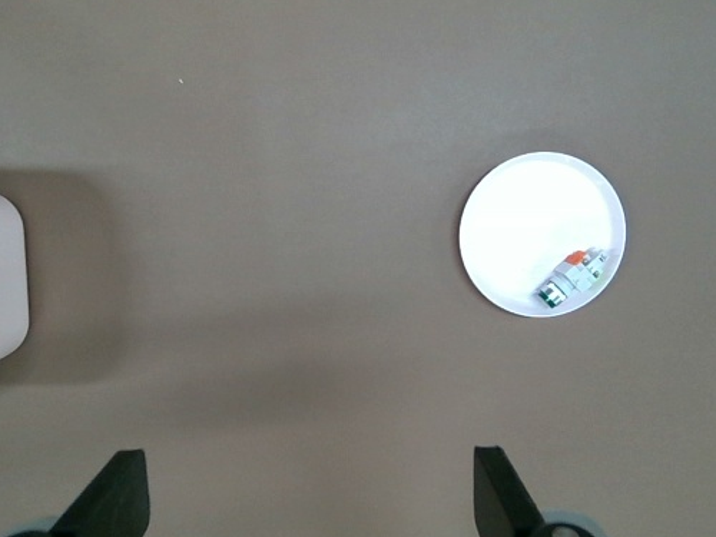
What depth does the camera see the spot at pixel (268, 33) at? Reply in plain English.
From the viewpoint of this photo, the spot at pixel (268, 33) is 24.1in away.
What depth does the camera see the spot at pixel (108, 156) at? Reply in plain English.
From the viewpoint of this photo, the spot at pixel (108, 156) is 24.9in away.
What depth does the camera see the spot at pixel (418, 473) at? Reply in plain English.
From the viewpoint of this photo, the spot at pixel (418, 473) is 26.6in away.
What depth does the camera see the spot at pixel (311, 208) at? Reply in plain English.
From the viewpoint of this photo, the spot at pixel (311, 208) is 25.1in away.
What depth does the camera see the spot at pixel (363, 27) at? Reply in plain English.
From the viewpoint of this photo, the spot at pixel (363, 27) is 24.1in away.
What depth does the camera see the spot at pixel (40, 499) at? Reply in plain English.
From the viewpoint of this photo, the spot at pixel (40, 499) is 27.0in away.
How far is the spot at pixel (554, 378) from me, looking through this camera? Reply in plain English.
Relative to the camera, the spot at pixel (554, 378) sits at a depth of 25.9in.
